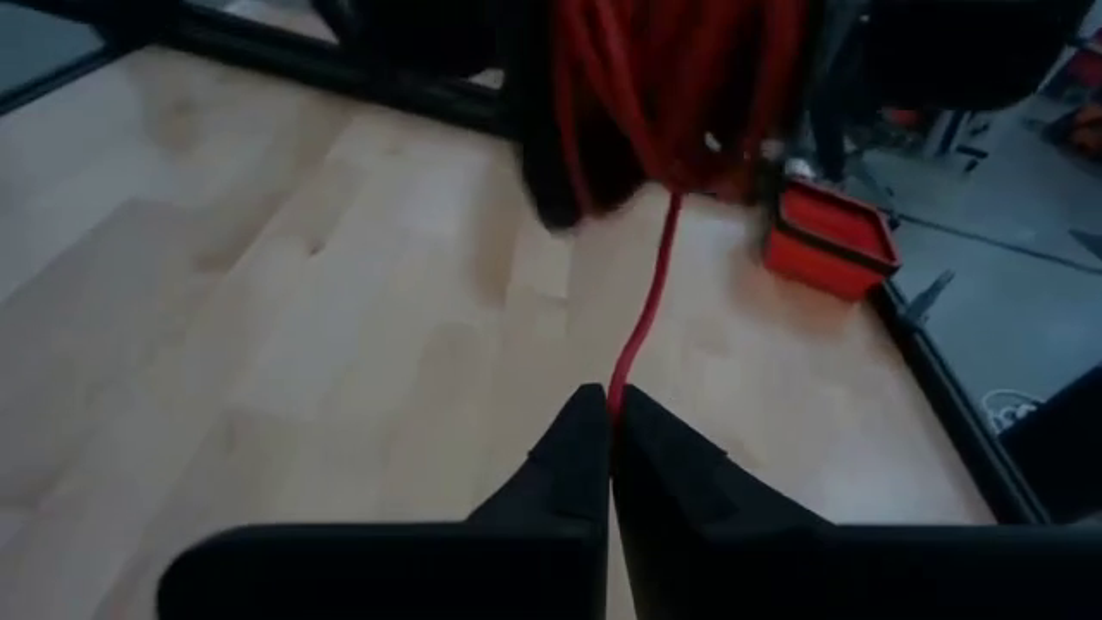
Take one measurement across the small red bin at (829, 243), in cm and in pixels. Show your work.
Physical size: about 11.1 cm
Edges: (775, 220), (897, 267)
Apparent size = sqrt((897 - 775)^2 + (267 - 220)^2) = 131 px
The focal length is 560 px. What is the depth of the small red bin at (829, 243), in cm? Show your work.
Distance = focal length * physical size / apparent size = 560 * 11.1 / 131 = 47.5 cm
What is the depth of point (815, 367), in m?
0.43
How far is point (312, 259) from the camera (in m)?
0.36
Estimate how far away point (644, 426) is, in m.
0.08
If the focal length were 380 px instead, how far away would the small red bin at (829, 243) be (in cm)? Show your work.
Distance = focal length * physical size / apparent size = 380 * 11.1 / 131 = 32.2 cm
